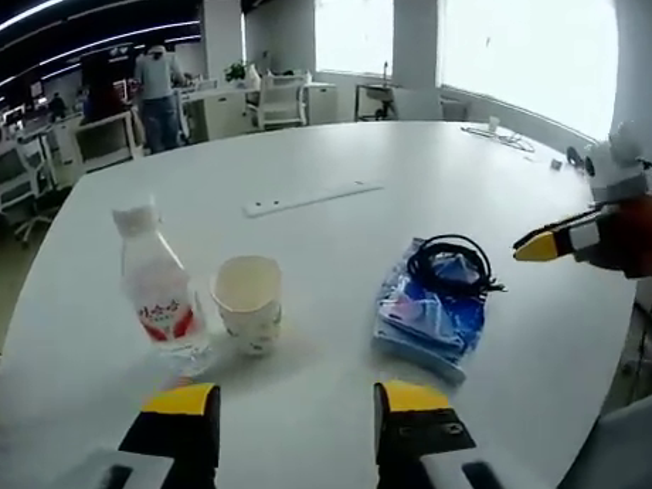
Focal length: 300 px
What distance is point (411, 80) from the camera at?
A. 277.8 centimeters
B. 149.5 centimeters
A.
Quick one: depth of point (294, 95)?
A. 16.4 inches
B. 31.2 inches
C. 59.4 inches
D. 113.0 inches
D.
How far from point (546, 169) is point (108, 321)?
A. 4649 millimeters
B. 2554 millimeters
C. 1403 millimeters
C.
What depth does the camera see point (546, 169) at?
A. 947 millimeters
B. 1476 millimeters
A.
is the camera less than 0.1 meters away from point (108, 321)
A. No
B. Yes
A.
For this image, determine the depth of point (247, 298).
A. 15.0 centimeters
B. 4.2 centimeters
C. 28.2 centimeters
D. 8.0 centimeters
C.
